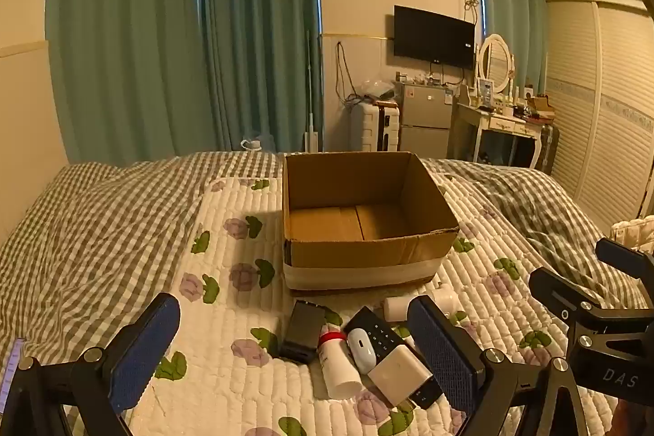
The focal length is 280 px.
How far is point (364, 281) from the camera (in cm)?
33.1
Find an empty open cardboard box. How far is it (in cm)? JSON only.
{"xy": [366, 219], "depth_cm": 46.9}
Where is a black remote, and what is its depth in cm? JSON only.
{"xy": [375, 330], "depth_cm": 30.1}
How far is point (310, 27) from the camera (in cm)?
181.5
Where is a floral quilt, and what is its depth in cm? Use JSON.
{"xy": [231, 395], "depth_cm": 22.8}
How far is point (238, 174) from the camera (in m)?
0.585
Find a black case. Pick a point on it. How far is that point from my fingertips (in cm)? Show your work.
Where the fingertips would meet: pixel (292, 289), depth ~ 13.1 cm
Black case: pixel (302, 330), depth ~ 29.1 cm
Forward = object depth - fingertip depth = 29.1 - 13.1 = 16.0 cm
Right of the fingertips ~ 1.1 cm
Down from the fingertips ~ 9.1 cm
Total distance = sqrt(forward**2 + right**2 + down**2) = sqrt(16.0**2 + 1.1**2 + 9.1**2) = 18.4 cm
